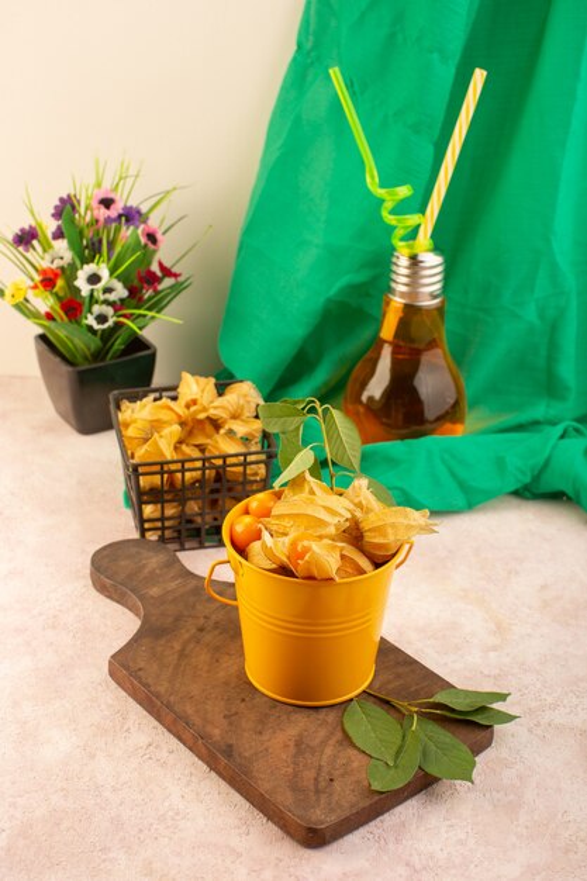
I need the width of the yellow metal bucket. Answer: Approximately 10.9 cm.
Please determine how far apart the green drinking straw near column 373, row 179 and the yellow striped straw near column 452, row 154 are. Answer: Approximately 6.1 cm.
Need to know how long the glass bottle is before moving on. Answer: Approximately 14.1 cm.
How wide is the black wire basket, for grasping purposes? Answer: Approximately 11.9 cm.
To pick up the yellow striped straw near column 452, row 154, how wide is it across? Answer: Approximately 0.9 cm.
